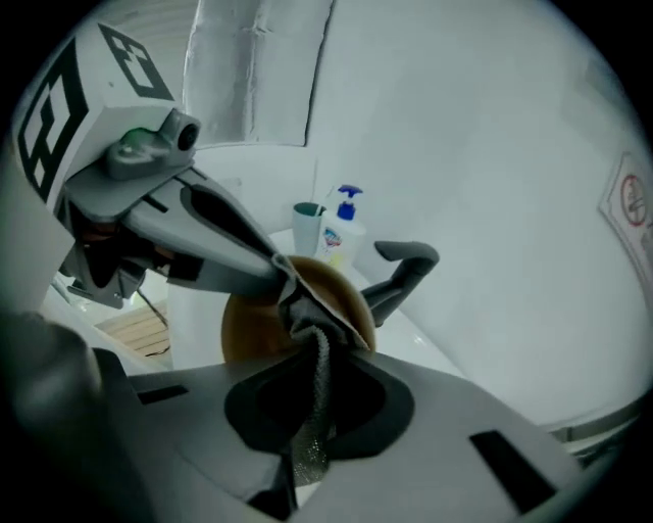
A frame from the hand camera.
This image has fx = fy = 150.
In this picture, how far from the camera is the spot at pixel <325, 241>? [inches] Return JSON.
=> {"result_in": 11.8}
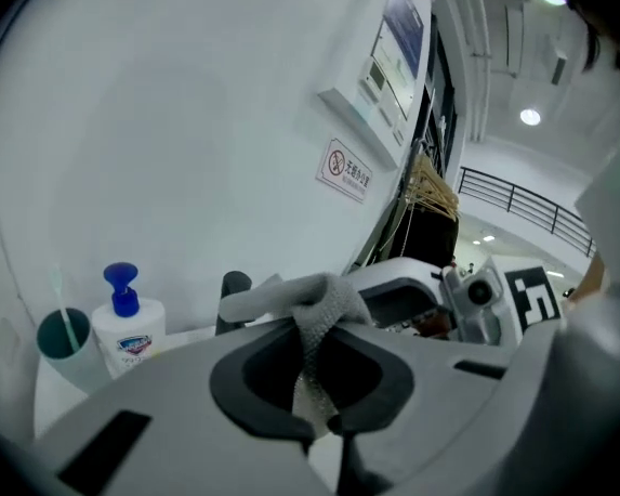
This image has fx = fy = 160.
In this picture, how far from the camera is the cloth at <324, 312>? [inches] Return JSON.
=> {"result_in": 3.5}
